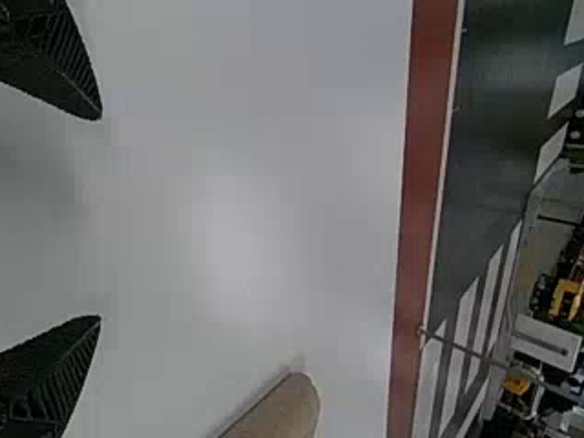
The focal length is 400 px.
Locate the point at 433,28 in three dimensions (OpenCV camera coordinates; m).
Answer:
(0.823, -1.120, 2.380)

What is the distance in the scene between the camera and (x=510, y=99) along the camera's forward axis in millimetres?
3941

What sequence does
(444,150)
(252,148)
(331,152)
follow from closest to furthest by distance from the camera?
(252,148) → (331,152) → (444,150)

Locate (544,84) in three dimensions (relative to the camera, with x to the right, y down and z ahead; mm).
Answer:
(2981, -1594, 4922)

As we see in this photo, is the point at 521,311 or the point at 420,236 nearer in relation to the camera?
the point at 420,236

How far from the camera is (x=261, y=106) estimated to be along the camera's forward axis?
30.0 cm

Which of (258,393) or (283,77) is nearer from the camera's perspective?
(283,77)

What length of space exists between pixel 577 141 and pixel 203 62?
8763 millimetres

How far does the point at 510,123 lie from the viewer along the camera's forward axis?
4.136 meters

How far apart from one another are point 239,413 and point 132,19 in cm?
34.0

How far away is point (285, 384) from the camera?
41.0 cm

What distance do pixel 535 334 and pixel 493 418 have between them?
2.000 meters

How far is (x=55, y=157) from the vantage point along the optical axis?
193 millimetres

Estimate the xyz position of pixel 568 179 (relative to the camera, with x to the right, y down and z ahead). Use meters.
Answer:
(4.916, -0.704, 7.466)

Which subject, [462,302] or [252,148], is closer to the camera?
[252,148]

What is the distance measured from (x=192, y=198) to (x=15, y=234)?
0.111 m

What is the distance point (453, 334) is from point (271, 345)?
4.399m

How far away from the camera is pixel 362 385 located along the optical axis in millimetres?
591

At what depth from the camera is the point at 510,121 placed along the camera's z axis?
4124 mm

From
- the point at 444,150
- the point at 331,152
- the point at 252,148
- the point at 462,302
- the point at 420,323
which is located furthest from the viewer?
the point at 462,302

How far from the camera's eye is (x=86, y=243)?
21.7 cm

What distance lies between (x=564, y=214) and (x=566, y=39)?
3.196 m

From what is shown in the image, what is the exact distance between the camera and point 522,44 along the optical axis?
3.834m
